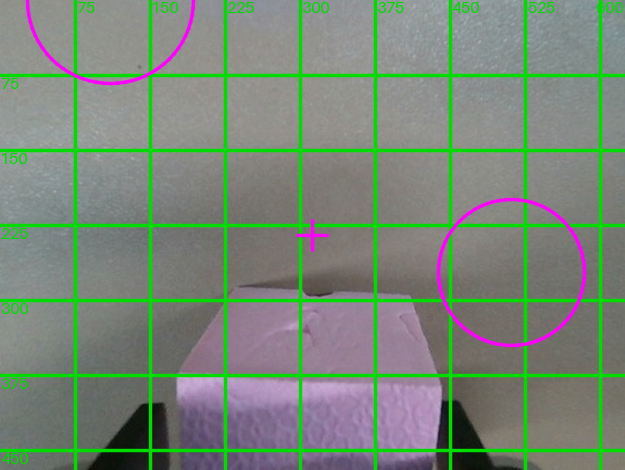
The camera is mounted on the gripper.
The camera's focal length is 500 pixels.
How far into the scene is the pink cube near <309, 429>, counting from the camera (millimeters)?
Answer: 114
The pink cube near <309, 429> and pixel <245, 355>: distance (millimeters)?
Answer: 23
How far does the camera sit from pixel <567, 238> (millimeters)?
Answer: 162
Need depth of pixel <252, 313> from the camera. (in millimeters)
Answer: 150
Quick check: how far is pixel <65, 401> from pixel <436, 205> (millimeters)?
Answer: 151
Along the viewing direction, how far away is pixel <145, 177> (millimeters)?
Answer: 166
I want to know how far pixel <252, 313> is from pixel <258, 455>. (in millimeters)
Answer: 44
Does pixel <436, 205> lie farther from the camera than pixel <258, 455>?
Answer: Yes
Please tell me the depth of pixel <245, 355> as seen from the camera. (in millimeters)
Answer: 124
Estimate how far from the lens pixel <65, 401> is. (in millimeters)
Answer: 188
